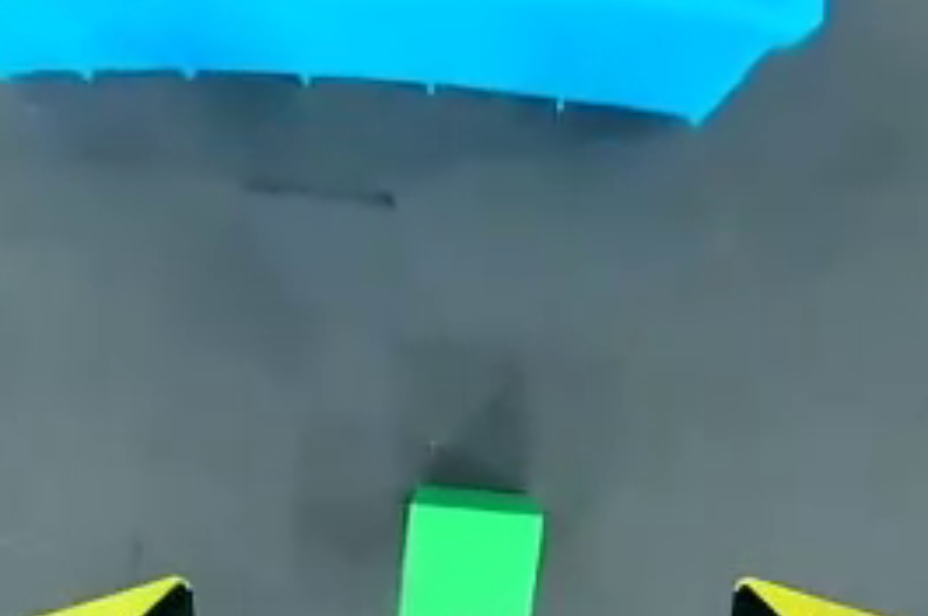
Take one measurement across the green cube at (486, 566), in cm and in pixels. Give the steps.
Actual size ≈ 2.9 cm
Opposite edges: (400, 558), (536, 572)
Apparent size = √((536 - 400)² + (572 - 558)²) = 137 px
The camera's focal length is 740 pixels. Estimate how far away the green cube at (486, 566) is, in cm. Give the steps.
Distance from the camera = focal length × actual size / apparent size = 740 × 2.9 / 137 = 15.7 cm
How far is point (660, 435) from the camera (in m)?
0.182
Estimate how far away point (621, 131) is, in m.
0.187
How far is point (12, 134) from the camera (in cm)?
18.0
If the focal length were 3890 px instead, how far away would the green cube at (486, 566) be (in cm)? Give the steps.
Distance from the camera = focal length × actual size / apparent size = 3890 × 2.9 / 137 = 82.3 cm
